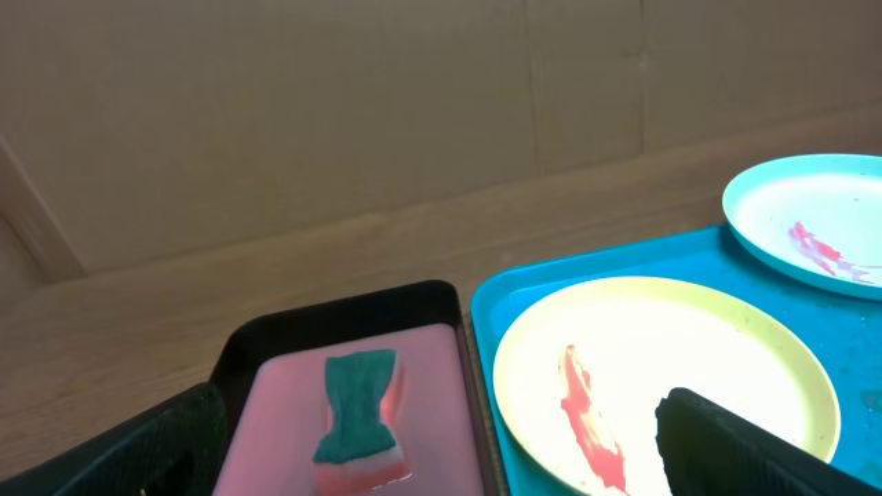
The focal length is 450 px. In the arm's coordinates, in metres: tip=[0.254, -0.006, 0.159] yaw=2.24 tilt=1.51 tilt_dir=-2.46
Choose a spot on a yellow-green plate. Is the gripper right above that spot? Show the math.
Yellow-green plate: at (689, 343)
Going straight down, the gripper lands: below the picture
Gap right in the picture: about 0.144 m
Gap up in the picture: about 0.168 m
Picture right, in the arm's axes = (cos(yaw), sin(yaw)) = (cos(2.24), sin(2.24)) = (-0.620, 0.784)
Picture up, in the arm's axes = (-sin(yaw), cos(yaw)) = (-0.784, -0.620)
Move = gap right * picture right + gap up * picture up = 0.144 * (-0.620, 0.784) + 0.168 * (-0.784, -0.620) = (-0.221, 0.009) m
Goal = tip + move = (0.254, -0.006) + (-0.221, 0.009) = (0.033, 0.003) m
Distance to move = sqrt((-0.221)^2 + 0.009^2) = 0.221 m
Lined up (within 0.02 m)? 0.221 >= 0.02, so no
